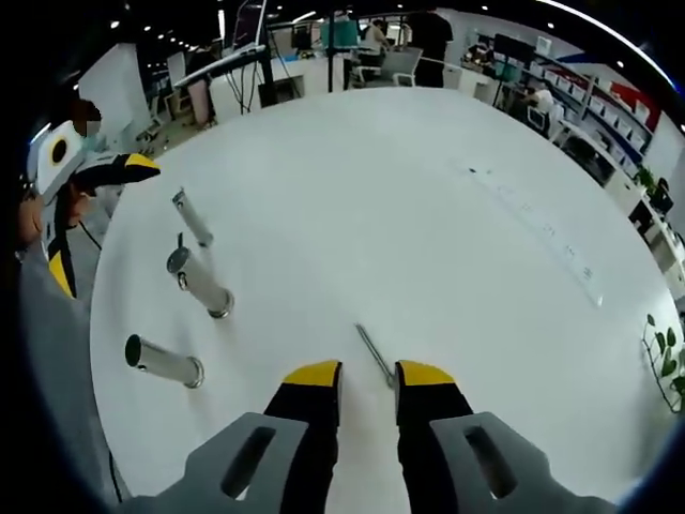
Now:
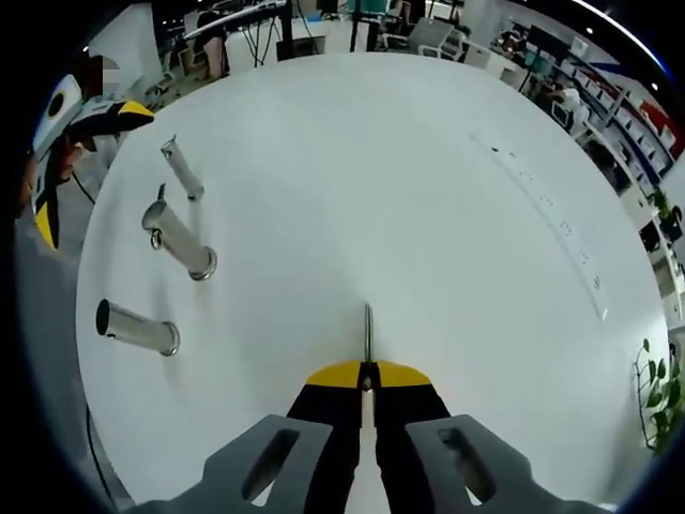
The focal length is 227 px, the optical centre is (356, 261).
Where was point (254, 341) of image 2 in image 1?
[274, 367]
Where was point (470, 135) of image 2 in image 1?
[449, 160]
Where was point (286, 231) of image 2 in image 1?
[293, 270]
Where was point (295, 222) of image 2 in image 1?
[301, 261]
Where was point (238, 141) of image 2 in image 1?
[238, 190]
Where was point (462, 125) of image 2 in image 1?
[441, 152]
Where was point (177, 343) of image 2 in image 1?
[201, 376]
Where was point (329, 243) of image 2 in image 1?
[332, 277]
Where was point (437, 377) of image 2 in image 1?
hidden
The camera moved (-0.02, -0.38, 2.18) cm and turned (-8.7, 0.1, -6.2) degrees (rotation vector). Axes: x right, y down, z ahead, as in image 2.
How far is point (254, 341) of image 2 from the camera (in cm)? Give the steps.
Same point in image 1: (274, 367)
Lens distortion: too large to triangulate
Depth ≈ 12.2 cm
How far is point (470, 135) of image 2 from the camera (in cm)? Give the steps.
Same point in image 1: (449, 160)
Lens distortion: too large to triangulate
Depth ≈ 24.1 cm
